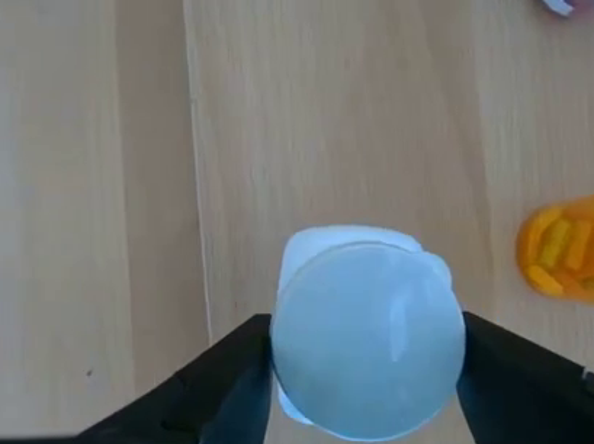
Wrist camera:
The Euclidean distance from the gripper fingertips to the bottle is 0.022 metres.
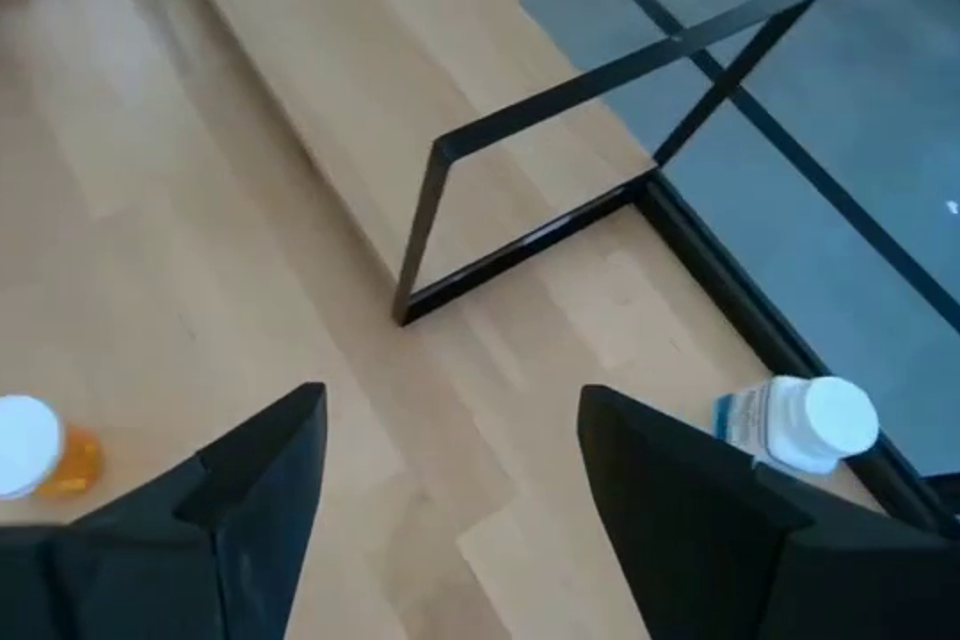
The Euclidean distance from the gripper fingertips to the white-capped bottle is 0.270 metres.
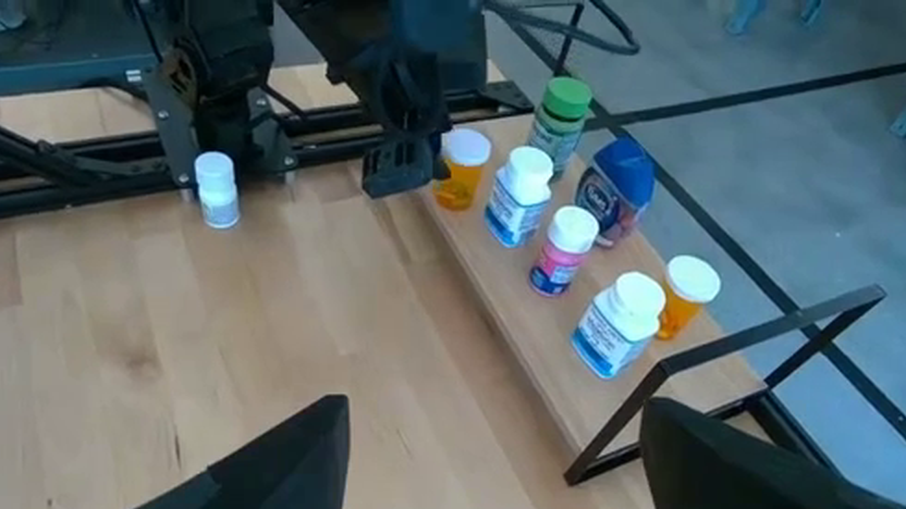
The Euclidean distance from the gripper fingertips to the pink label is 0.415 metres.
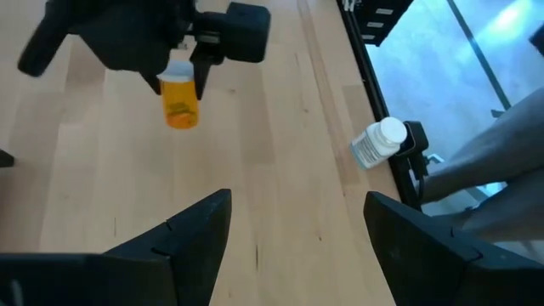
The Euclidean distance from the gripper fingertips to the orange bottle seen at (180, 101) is 0.240 metres.
